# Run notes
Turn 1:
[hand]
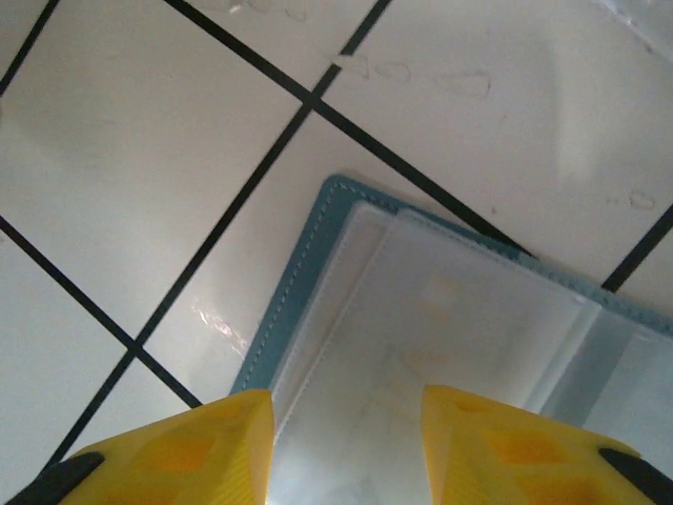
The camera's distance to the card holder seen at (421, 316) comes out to 11.2 cm.
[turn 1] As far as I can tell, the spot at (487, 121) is 11.7 cm from the camera.
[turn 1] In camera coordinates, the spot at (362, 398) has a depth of 11.4 cm.
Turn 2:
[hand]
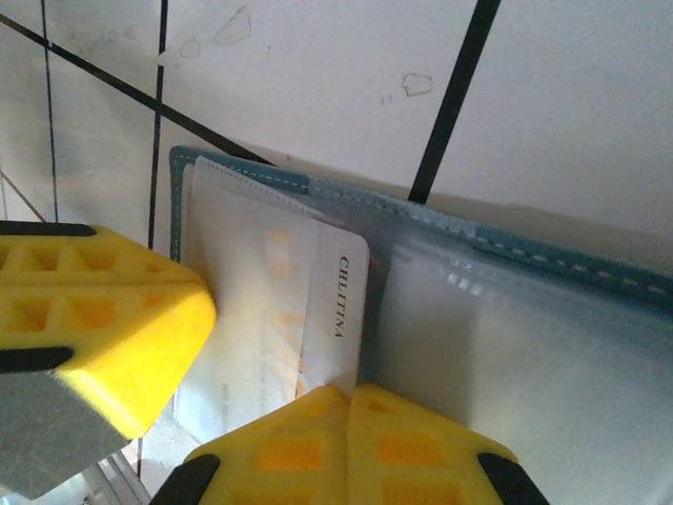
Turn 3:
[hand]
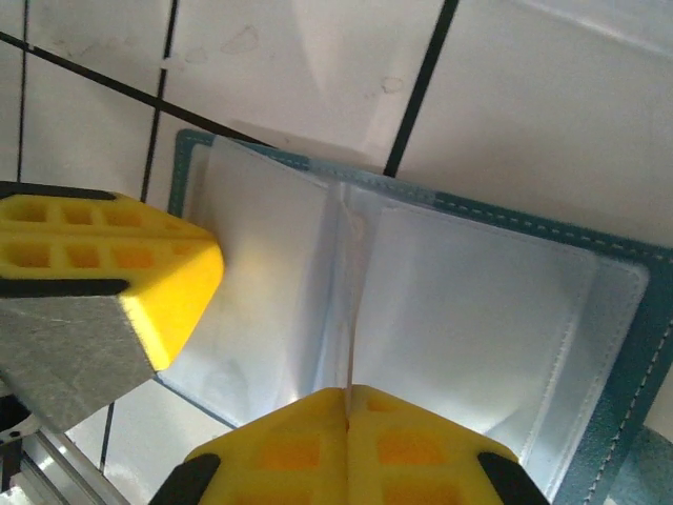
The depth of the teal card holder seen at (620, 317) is 9.0 cm.
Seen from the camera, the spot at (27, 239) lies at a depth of 10.6 cm.
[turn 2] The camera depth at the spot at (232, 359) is 12.1 cm.
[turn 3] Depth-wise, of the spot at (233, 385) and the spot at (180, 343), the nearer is the spot at (180, 343).
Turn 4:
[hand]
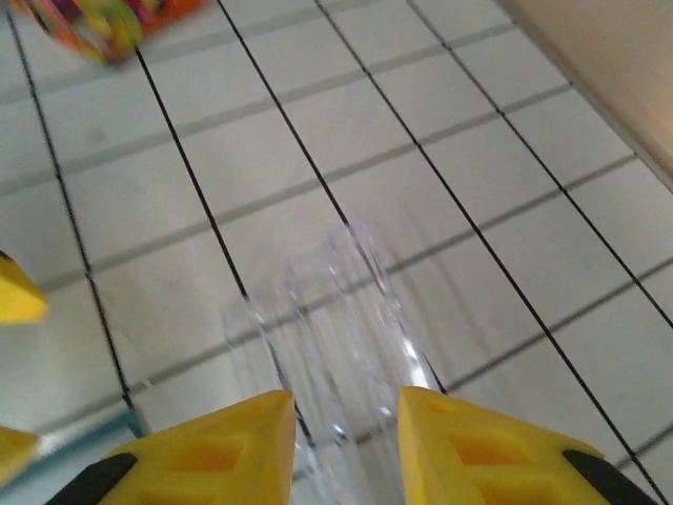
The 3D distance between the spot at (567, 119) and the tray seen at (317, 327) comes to 33.2 cm.
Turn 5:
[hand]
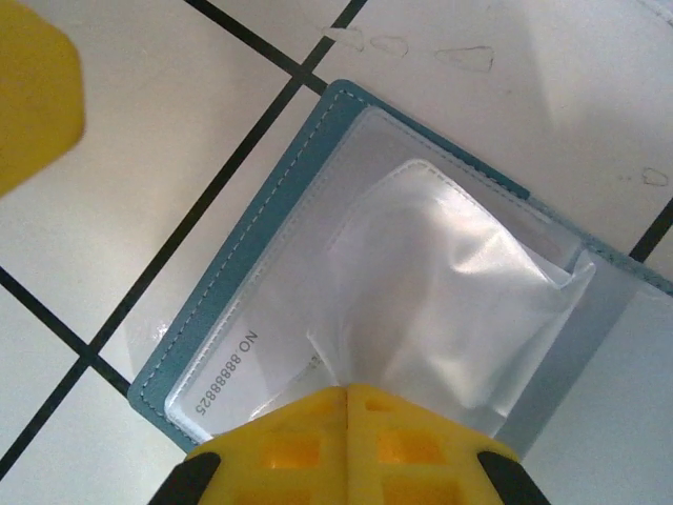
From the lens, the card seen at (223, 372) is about 11.1 cm away.
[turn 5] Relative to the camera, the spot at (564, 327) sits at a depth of 9.9 cm.
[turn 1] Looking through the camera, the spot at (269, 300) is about 13.0 cm away.
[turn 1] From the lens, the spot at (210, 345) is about 13.4 cm away.
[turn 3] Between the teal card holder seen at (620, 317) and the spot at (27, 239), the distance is 14.4 cm.
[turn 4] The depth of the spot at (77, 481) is 5.9 cm.
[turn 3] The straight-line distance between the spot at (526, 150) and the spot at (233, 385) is 12.5 cm.
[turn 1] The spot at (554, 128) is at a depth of 11.3 cm.
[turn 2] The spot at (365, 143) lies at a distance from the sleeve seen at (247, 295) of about 5.1 cm.
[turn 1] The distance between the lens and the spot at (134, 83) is 13.9 cm.
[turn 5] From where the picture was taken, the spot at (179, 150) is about 11.9 cm away.
